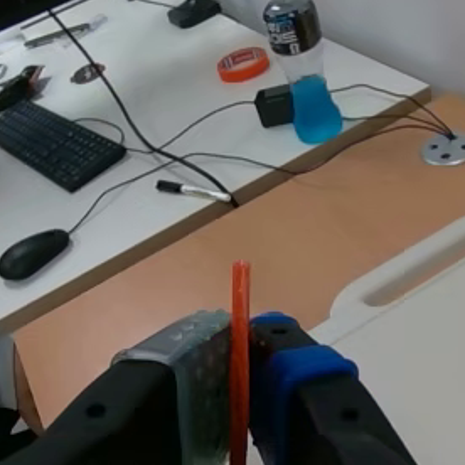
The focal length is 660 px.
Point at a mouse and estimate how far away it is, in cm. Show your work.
Pixel: (44, 246)
Edge pixels: (0, 275), (66, 231)
Size in pixels = sqrt((66 - 0)^2 + (275 - 231)^2) = 79 px
Physical size ≈ 10.5 cm
Distance = focal length * physical size / size in pixels = 660 * 10.5 / 79 = 87.7 cm
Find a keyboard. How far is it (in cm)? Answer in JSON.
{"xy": [58, 149], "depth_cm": 109.6}
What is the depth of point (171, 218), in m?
0.90
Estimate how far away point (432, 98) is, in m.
0.99
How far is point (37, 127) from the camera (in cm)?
117.8
